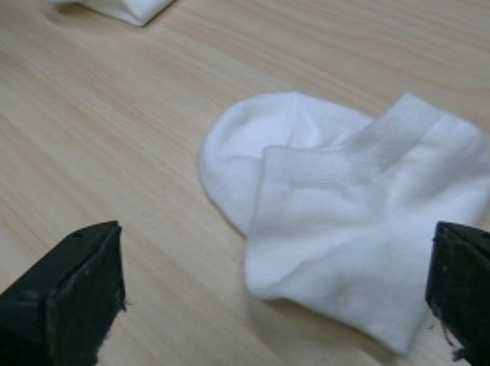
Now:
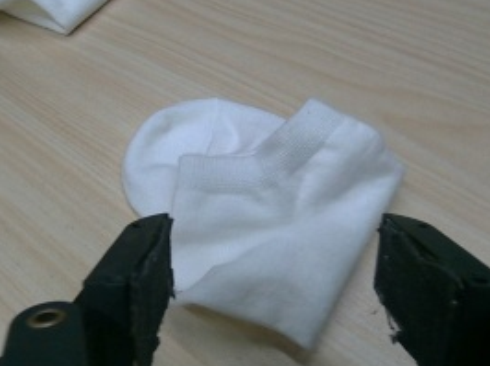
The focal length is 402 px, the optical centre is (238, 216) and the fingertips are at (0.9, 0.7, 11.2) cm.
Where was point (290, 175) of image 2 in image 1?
[382, 172]
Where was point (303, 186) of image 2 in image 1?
[395, 184]
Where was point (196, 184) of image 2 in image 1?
[283, 177]
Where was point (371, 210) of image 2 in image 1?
[468, 212]
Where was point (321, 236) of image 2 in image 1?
[414, 236]
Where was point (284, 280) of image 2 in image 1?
[379, 280]
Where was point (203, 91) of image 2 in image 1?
[280, 85]
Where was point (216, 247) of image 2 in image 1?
[302, 242]
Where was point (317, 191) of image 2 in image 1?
[411, 190]
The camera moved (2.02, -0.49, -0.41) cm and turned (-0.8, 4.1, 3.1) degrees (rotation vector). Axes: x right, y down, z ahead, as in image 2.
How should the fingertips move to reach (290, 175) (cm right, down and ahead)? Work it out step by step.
Match in image 1: (382, 172)
Lens distortion: small
Corrected for the turn = (382, 172) rotated by (0.8, -4.1, -3.1) degrees = (348, 161)
Disparity in x = 348 - 290 = 58 px
Pixels from centre = 348 - 238 = 110 px
Depth = (focal length * move right - pixels from centre * move ahead) / disparity = (402 * 2.02 - 110 * (-0.41)) / 58 = (812.04 - (-45.1)) / 58 = 857.14 / 58 = 14.8 cm
Right of the camera = (x - centre x) * depth / focal length = (290 - 238) * 14.8 / 402 = 1.9 cm
Down from the camera = (y - centre y) * depth / focal length = (175 - 216) * 14.8 / 402 = -1.5 cm
From the fingertips = (right, down, depth) - fingertips = (1.9, -1.5, 14.8) - (0.9, 0.7, 11.2) = (1.0, -2.2, 3.6) cm
Between the fingers? no
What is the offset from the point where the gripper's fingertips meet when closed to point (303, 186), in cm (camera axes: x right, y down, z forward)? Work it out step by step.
Match in image 1: (395, 184)
Lens distortion: small
Corrected for the turn = (395, 184) rotated by (0.8, -4.1, -3.1) degrees = (361, 172)
Disparity in x = 361 - 303 = 58 px
Pixels from centre = 361 - 238 = 123 px
Depth = (focal length * move right - pixels from centre * move ahead) / disparity = (402 * 2.02 - 123 * (-0.41)) / 58 = (812.04 - (-50.43)) / 58 = 862.47 / 58 = 14.9 cm
Right of the camera = (x - centre x) * depth / focal length = (303 - 238) * 14.9 / 402 = 2.4 cm
Down from the camera = (y - centre y) * depth / focal length = (186 - 216) * 14.9 / 402 = -1.1 cm
From the fingertips = (right, down, depth) - fingertips = (2.4, -1.1, 14.9) - (0.9, 0.7, 11.2) = (1.5, -1.8, 3.7) cm
Between the fingers? no
